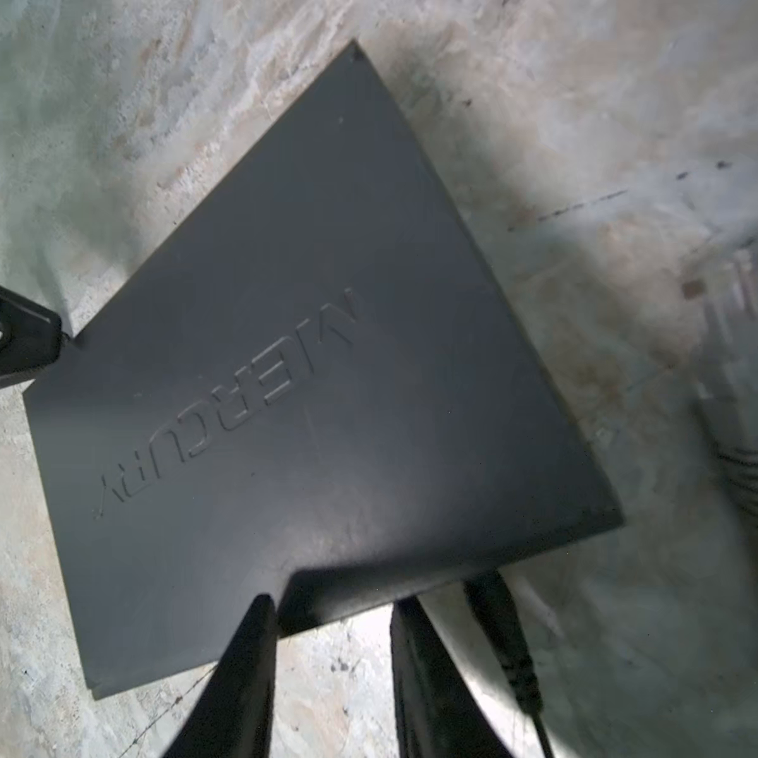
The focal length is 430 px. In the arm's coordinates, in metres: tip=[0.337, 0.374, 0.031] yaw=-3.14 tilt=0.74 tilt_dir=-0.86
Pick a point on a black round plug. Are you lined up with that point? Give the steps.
Black round plug: at (494, 617)
Spot straight below the gripper: (325, 617)
Gap right in the image ≈ 0.032 m
Gap up in the image ≈ -0.001 m
Image right, in the arm's axes = (cos(yaw), sin(yaw)) = (cos(-3.14), sin(-3.14)) = (-1.000, -0.002)
Image up, in the arm's axes = (-sin(yaw), cos(yaw)) = (0.002, -1.000)
Move = gap right × image right + gap up × image up = 0.032 × (-1.000, -0.002) + (-0.001) × (0.002, -1.000) = (-0.032, 0.001) m
Target = tip + move = (0.337, 0.374) + (-0.032, 0.001) = (0.305, 0.375) m
Distance to move = √((-0.032)² + 0.001²) = 0.032 m
Lined up (within 0.02 m)? 0.032 ≥ 0.02, so no
